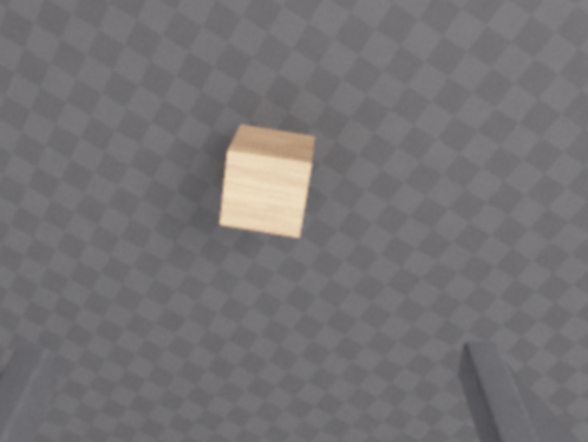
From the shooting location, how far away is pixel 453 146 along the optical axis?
0.873 feet

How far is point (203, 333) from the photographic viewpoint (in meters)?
0.32

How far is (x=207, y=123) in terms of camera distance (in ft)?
0.88

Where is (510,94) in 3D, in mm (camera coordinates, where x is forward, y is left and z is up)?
(254, -91, 53)

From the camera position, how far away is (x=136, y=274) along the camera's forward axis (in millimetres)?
308

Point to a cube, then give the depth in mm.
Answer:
(266, 181), 244 mm

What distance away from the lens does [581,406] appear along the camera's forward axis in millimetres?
326

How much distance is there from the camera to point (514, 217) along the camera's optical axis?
0.28 meters

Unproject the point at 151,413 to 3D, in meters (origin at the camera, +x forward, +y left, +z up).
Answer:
(0.349, 0.081, -0.109)

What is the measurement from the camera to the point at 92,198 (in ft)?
0.95

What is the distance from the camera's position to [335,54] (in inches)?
9.92

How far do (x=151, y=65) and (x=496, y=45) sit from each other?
144 mm
